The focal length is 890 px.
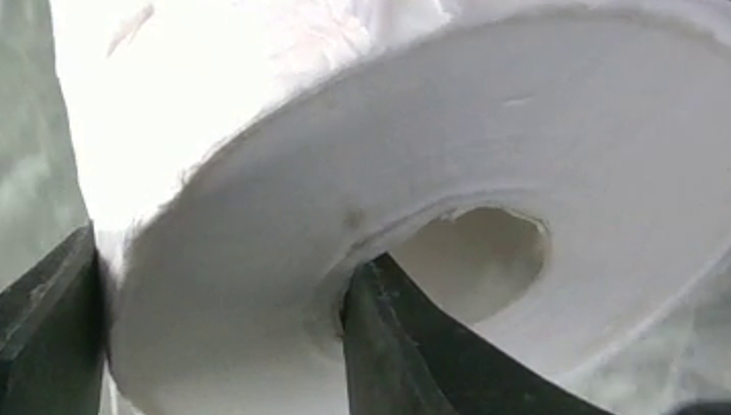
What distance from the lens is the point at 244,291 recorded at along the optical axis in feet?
0.411

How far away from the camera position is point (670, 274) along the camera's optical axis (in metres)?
0.160

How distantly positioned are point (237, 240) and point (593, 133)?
50mm

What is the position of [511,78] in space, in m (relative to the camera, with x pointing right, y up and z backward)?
(0.017, 0.016, -0.109)

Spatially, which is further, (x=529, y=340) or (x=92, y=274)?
(x=529, y=340)

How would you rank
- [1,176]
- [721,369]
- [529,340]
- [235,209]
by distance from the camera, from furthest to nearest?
1. [1,176]
2. [721,369]
3. [529,340]
4. [235,209]

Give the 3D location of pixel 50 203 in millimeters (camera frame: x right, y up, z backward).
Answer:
(-142, 2, -388)

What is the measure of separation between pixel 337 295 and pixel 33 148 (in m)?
0.303

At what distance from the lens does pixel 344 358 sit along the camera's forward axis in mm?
148

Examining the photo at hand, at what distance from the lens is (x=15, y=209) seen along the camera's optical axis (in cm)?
40.2

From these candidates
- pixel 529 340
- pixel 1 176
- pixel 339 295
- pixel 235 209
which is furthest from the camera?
pixel 1 176

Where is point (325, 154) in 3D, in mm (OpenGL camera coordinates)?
(-5, 7, -109)

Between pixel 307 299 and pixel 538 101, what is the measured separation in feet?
0.145

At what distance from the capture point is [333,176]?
0.370 ft

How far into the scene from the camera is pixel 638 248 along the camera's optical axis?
5.89 inches

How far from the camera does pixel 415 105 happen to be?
10.7 cm

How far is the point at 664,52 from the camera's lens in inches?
4.50

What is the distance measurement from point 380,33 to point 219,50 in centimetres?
2.1

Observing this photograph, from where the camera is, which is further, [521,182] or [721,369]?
[721,369]

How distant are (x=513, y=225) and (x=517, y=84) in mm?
37

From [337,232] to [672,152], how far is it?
0.050 meters

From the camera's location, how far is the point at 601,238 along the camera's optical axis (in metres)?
0.144
